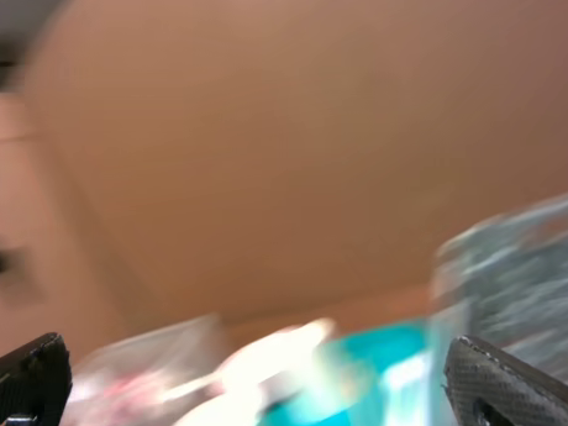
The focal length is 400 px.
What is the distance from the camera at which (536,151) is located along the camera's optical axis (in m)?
0.521

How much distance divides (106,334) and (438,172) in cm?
89.5

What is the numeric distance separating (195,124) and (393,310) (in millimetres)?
472

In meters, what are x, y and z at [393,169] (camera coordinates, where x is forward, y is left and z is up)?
(0.611, -0.162, 0.065)

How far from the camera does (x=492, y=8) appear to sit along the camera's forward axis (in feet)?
1.573

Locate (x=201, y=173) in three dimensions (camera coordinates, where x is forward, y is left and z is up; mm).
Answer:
(783, 163, 78)

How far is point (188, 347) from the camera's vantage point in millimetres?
622

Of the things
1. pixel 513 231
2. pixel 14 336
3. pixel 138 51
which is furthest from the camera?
pixel 14 336

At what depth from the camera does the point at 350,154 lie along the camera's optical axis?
24.83 inches

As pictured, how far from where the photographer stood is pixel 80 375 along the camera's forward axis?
0.764 meters

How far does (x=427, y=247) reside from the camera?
25.05 inches

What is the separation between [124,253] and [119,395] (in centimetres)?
38.8

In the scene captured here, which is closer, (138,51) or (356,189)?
(356,189)

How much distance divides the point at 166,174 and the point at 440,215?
0.535 meters

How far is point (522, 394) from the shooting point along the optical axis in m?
0.072

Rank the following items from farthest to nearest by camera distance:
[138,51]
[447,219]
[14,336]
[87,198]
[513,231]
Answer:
[87,198] > [14,336] > [138,51] > [447,219] > [513,231]

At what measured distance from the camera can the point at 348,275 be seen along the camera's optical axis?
0.724m

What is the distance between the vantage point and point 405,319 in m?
0.573

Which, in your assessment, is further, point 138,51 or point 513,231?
point 138,51

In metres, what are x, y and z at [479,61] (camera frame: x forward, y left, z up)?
(0.508, -0.242, 0.189)

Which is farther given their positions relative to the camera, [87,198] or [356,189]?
[87,198]

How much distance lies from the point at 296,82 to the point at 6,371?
1.971 ft

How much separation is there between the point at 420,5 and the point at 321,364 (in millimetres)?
456
